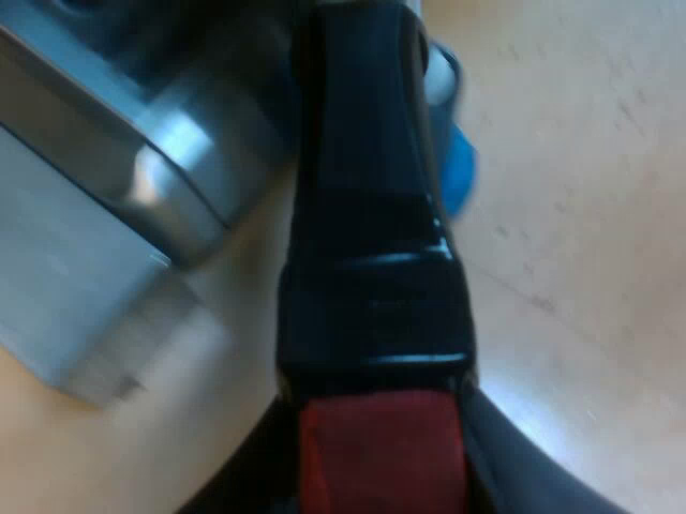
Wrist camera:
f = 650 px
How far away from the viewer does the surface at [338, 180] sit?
About 9.6 centimetres from the camera.
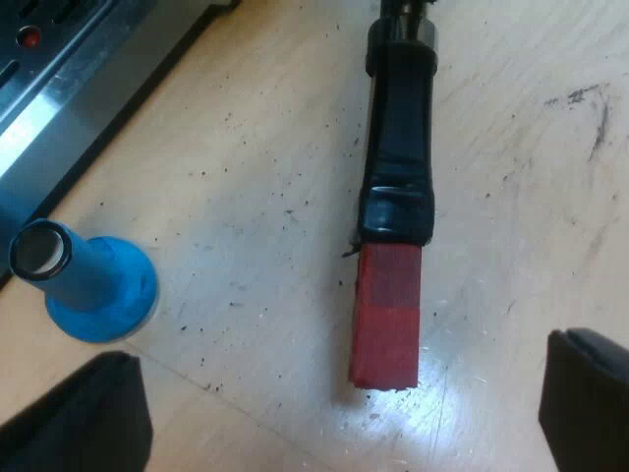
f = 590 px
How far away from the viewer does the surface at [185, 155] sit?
About 31.1 centimetres from the camera.
